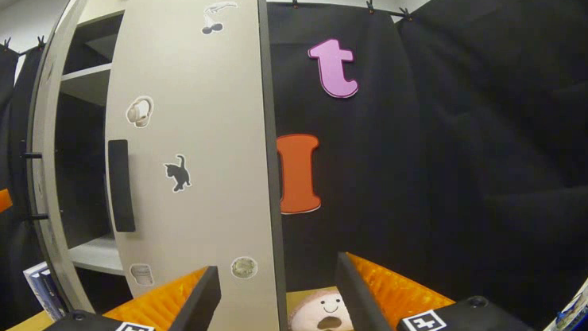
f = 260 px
Of the pale plush toy at (319, 312) and the spot at (250, 38), which has the smaller depth? Answer: The spot at (250, 38).
Of the spot at (280, 25) and the spot at (118, 93), which has the smaller depth? Answer: The spot at (118, 93).
Of the spot at (97, 198) and the spot at (264, 70), which has the smaller depth? Answer: The spot at (264, 70).
Of the spot at (153, 152) and the spot at (328, 74), which has the smaller depth? Answer: The spot at (153, 152).
